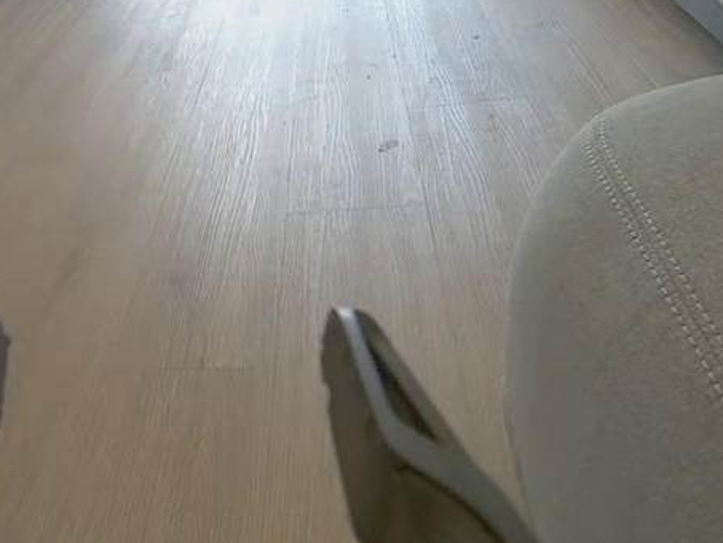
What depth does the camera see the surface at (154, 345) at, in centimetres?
85.1 centimetres
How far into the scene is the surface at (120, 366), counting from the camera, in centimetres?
82.6 centimetres
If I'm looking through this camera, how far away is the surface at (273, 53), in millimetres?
1528 millimetres
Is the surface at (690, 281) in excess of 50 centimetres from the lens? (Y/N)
N
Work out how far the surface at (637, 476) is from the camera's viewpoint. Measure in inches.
14.6 inches
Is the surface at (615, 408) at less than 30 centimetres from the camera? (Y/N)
N
